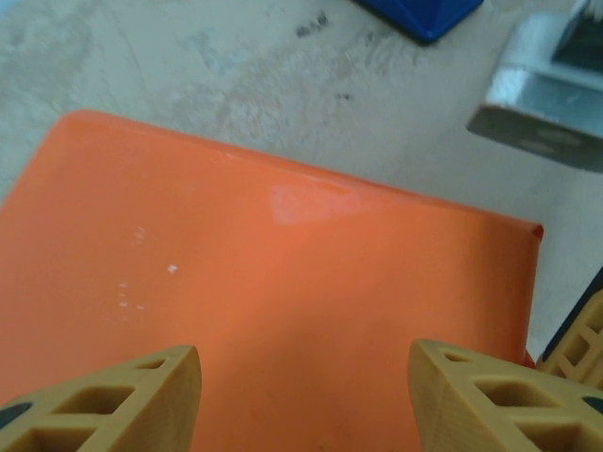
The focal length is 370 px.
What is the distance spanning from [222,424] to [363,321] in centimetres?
5.8

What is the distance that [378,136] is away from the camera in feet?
0.785

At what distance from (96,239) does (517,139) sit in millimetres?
158

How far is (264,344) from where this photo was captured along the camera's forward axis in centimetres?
12.9

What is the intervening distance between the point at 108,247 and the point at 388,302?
0.370ft

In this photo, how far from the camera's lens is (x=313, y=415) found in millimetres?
119

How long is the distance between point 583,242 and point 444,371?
0.180 meters

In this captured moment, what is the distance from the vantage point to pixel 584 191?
0.209 meters

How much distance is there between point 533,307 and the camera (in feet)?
0.624

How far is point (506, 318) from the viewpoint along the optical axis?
4.80 inches

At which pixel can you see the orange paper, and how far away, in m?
(284, 283), 0.135 m

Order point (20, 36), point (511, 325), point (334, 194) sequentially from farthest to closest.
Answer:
1. point (20, 36)
2. point (334, 194)
3. point (511, 325)

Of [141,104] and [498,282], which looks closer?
[498,282]

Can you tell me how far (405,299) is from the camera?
0.419 feet

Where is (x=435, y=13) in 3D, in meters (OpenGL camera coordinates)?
(0.091, 0.138, -0.239)

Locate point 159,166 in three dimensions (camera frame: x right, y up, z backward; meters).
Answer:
(-0.061, 0.025, -0.161)

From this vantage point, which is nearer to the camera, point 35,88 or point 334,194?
point 334,194

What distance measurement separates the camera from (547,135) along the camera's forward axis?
0.094m
